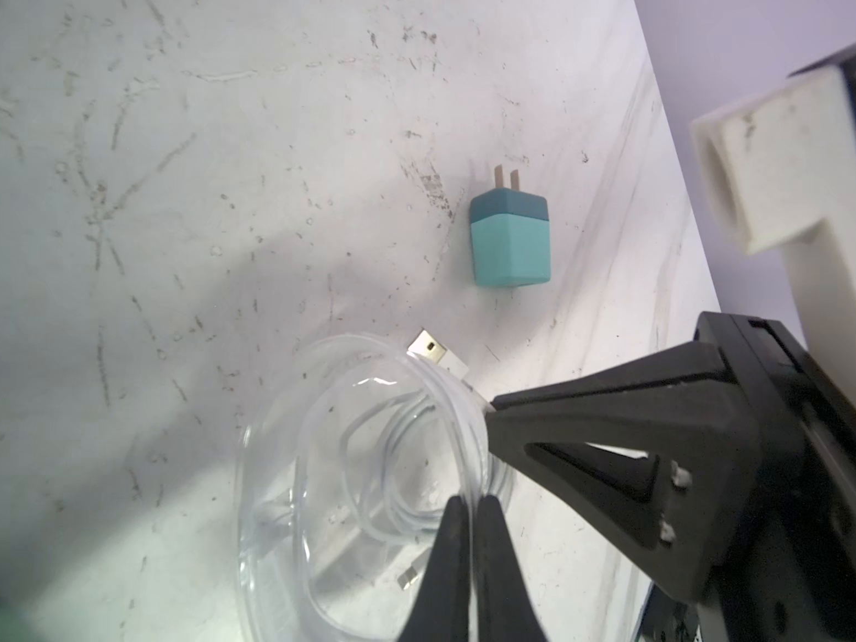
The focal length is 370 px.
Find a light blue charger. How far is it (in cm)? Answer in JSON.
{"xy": [508, 239], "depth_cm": 18.9}
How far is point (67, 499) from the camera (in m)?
0.10
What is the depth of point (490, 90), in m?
0.23
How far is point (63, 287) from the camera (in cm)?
10.5
